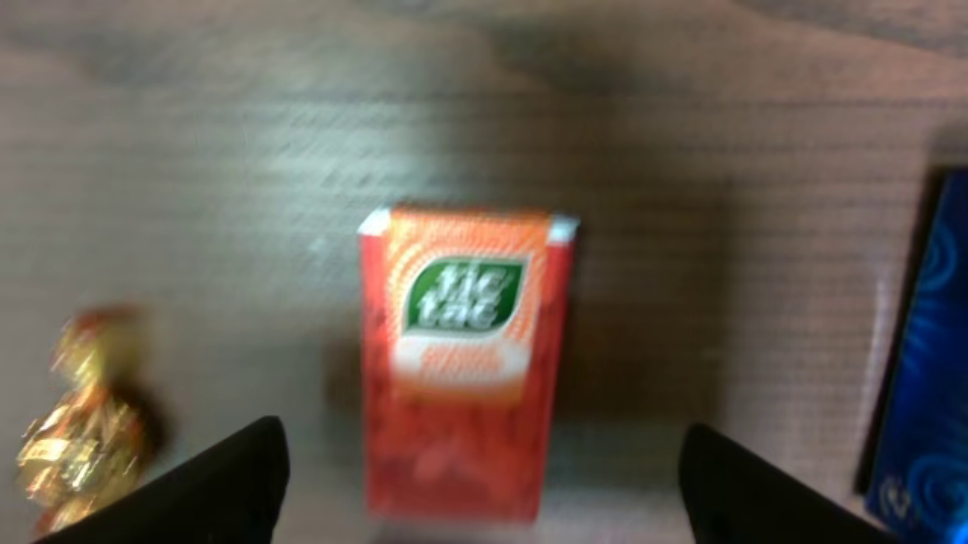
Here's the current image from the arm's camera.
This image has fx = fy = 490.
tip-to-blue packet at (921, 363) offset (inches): right by 3.6, then up by 0.6, then forward by 0.6
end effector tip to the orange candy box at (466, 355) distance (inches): 0.8
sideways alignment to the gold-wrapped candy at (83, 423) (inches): left by 3.2
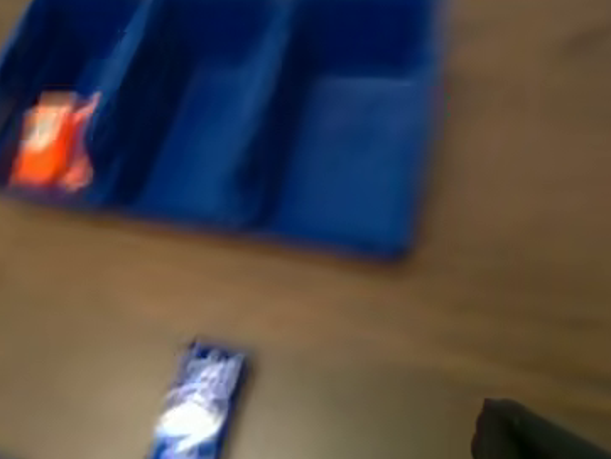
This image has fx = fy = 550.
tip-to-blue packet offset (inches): left by 0.7, then down by 6.3, then forward by 5.9
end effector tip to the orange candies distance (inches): 13.8
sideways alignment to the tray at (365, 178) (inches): right by 3.6
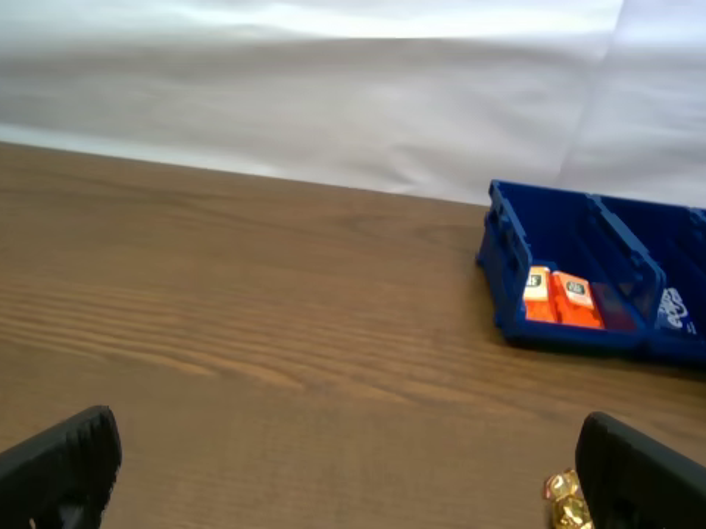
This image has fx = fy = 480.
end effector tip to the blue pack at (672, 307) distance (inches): 16.4
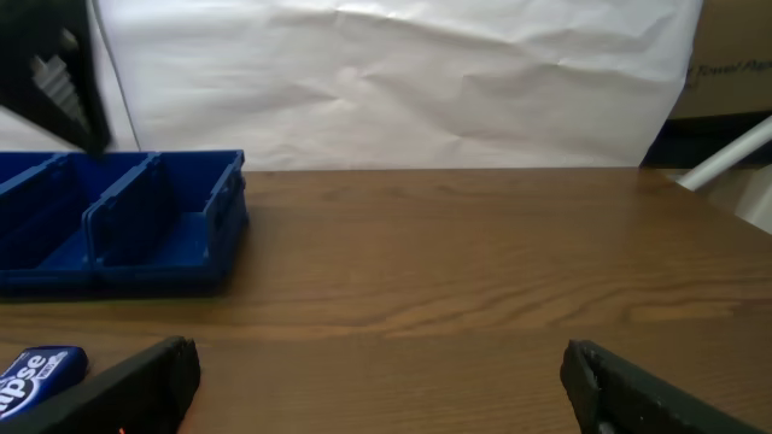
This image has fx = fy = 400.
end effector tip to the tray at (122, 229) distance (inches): 14.2
